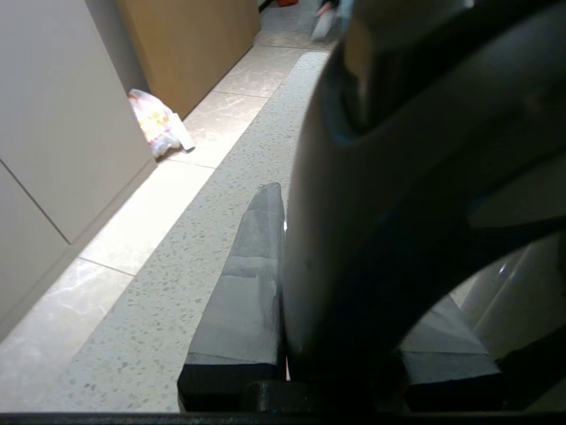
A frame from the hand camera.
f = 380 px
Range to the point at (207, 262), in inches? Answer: About 11.3 inches from the camera.
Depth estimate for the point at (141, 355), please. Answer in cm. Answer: It's 24.5 centimetres away.
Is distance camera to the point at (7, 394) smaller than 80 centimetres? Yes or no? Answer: no
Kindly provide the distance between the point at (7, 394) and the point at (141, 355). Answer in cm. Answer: Best guess: 120.6 centimetres.
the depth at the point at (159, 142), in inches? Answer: About 67.3 inches.
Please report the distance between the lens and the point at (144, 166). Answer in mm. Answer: It's roughly 1651 millimetres from the lens.
